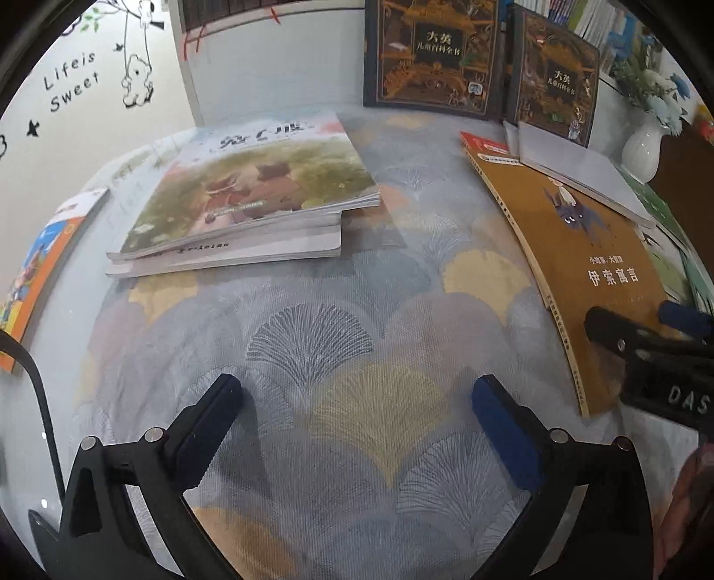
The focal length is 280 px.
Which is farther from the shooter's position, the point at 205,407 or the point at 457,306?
the point at 457,306

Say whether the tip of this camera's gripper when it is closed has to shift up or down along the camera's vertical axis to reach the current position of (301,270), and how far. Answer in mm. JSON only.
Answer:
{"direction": "up", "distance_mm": 49}

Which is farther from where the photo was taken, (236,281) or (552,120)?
(552,120)

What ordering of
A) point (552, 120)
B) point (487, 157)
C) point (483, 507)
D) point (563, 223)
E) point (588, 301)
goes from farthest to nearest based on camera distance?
point (552, 120)
point (487, 157)
point (563, 223)
point (588, 301)
point (483, 507)

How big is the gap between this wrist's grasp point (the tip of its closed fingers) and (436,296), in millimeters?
54

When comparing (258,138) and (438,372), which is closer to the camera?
(438,372)

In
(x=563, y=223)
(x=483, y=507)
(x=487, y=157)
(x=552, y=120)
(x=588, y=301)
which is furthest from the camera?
(x=552, y=120)

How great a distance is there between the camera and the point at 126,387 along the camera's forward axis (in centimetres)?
10.1

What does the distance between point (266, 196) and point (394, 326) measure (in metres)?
0.10

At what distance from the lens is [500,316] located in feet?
0.41

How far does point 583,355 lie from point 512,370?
4.6cm

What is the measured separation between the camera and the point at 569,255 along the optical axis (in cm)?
13.7

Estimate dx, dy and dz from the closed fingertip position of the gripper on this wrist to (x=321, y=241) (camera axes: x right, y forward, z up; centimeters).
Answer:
(-1.6, 0.6, 6.3)

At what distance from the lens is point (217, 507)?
0.08 metres

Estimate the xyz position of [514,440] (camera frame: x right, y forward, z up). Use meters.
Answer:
(0.050, 0.066, -0.044)

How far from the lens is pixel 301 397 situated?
0.10 meters

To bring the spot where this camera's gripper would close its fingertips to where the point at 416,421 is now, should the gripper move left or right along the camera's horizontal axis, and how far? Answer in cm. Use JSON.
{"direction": "right", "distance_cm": 2.5}

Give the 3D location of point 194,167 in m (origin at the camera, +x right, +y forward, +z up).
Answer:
(-0.136, 0.186, 0.112)

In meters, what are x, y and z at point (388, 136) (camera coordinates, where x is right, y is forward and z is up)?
(0.037, 0.256, 0.172)

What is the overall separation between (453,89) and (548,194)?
257mm

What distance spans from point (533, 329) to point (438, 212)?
0.10m

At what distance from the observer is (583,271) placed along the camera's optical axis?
0.13 m

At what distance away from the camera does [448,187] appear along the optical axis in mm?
188

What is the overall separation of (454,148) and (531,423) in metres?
0.26

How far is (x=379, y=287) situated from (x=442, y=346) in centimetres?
4.2

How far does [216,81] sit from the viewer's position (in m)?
0.30

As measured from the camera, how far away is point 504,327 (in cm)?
12.1
